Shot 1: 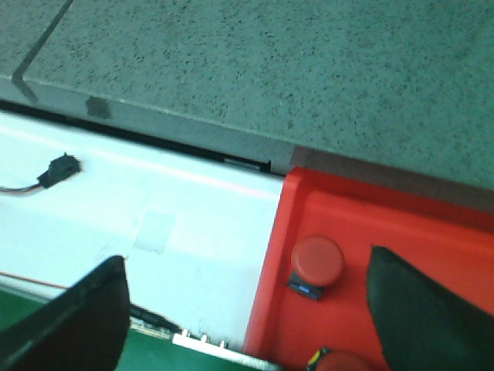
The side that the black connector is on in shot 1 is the left.
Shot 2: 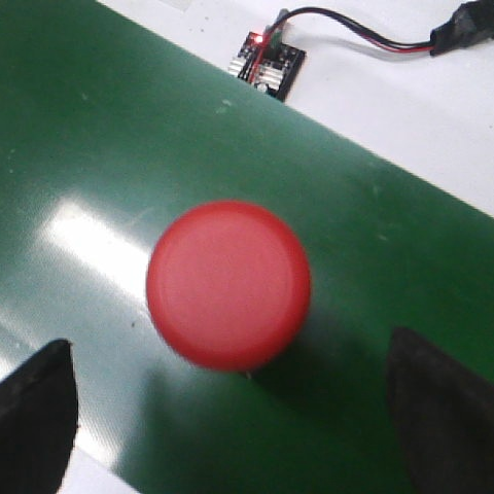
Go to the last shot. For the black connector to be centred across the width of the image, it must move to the left.
